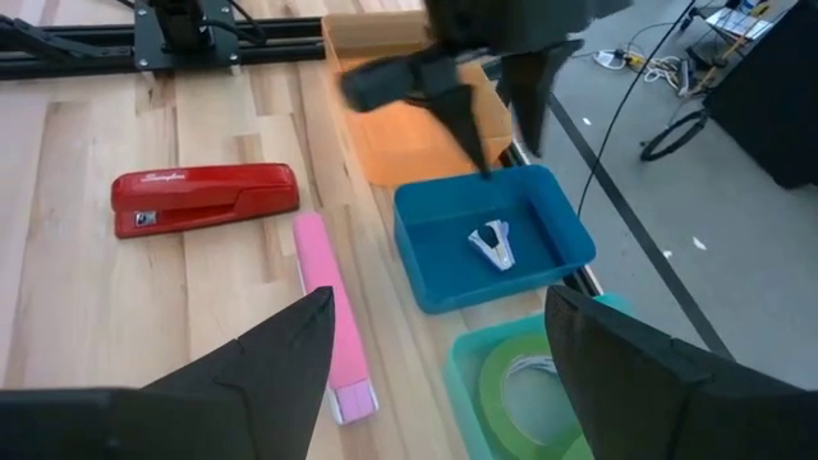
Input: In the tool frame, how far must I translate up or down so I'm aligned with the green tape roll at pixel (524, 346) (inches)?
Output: down by 7.2 in
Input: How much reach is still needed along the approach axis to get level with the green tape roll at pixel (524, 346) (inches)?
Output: ~9.2 in
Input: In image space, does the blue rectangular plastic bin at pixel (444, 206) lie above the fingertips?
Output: yes
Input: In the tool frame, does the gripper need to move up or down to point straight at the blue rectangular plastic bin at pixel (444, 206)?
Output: down
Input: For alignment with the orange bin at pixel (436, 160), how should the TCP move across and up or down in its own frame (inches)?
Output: right by 0.9 in, then down by 1.3 in
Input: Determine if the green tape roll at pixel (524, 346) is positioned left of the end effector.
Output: no
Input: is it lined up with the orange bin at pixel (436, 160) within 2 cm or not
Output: no
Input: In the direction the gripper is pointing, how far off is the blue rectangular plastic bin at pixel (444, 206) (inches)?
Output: ~13.9 in
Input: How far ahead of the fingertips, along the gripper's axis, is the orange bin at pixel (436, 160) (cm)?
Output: ~37.7 cm
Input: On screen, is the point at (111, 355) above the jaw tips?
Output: no
